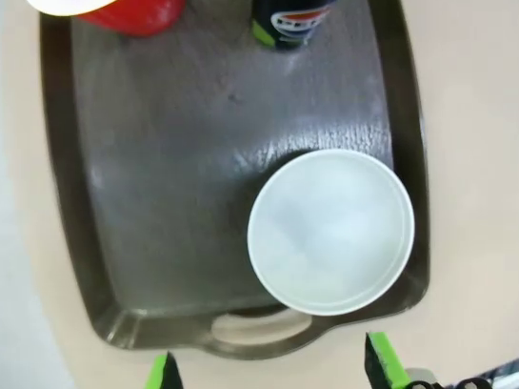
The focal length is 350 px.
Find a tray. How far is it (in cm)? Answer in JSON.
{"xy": [170, 124], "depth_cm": 25.3}
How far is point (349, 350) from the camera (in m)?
0.311
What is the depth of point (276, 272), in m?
0.276
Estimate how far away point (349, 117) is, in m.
0.263
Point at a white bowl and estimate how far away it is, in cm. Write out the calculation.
Position in the image: (331, 228)
Edge pixels: (330, 150), (330, 315)
Size in the image = 315 − 150 = 165 px
Actual size ≈ 13.4 cm
Distance from the camera = focal length × actual size / size in the image = 350 × 13.4 / 165 = 28.4 cm
